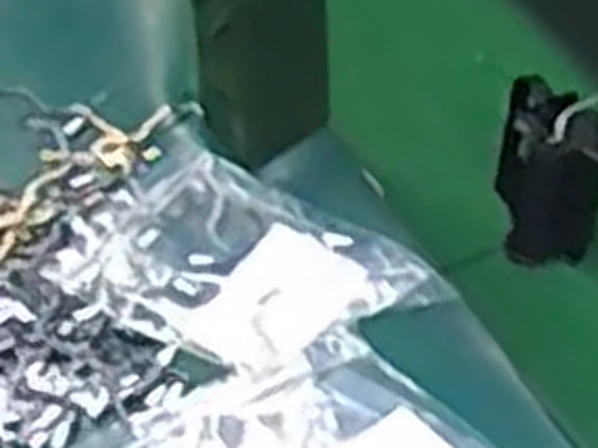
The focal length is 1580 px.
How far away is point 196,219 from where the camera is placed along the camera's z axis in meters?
0.682

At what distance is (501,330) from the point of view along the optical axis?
667mm

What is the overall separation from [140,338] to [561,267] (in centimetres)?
18.2

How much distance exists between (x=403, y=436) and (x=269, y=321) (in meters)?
0.077

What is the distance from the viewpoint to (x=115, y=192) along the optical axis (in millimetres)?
690

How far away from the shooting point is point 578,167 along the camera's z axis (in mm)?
655

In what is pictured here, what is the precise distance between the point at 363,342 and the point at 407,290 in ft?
0.093

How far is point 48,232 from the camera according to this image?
0.679 meters

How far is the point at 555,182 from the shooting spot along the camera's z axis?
26.03 inches

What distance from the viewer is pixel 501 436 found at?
1.978ft

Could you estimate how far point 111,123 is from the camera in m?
0.729

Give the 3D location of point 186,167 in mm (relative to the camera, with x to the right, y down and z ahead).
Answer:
(-49, -24, 703)

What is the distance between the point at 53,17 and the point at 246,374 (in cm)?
27.5

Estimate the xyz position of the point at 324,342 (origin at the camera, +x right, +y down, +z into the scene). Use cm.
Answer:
(1.0, 4.8, 63.2)

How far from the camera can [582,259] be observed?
675 mm

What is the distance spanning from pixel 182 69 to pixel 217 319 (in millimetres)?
141

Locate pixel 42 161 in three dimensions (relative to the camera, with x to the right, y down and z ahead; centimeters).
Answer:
(-11.4, -2.7, 71.8)
